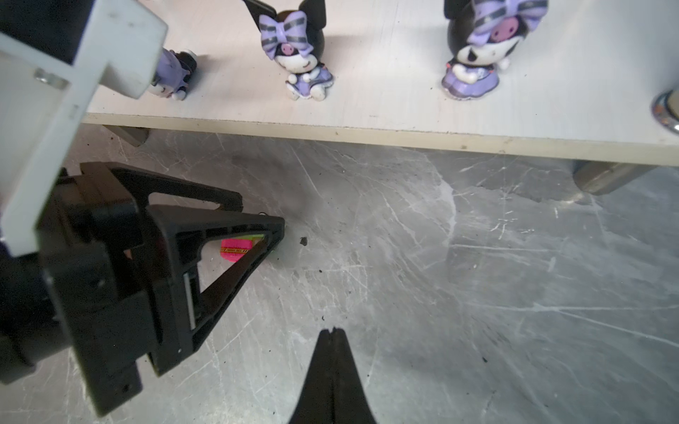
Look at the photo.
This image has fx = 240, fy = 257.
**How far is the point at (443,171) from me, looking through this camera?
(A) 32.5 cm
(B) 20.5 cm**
(B) 20.5 cm

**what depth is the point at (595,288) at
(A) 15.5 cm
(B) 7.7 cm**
(A) 15.5 cm

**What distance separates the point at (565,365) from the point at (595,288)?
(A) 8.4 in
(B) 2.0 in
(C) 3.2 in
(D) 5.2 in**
(B) 2.0 in

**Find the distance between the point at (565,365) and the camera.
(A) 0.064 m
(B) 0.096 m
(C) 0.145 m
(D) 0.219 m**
(C) 0.145 m

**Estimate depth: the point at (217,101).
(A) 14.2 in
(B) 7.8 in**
(B) 7.8 in

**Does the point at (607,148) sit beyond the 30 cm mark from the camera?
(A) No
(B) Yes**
(A) No

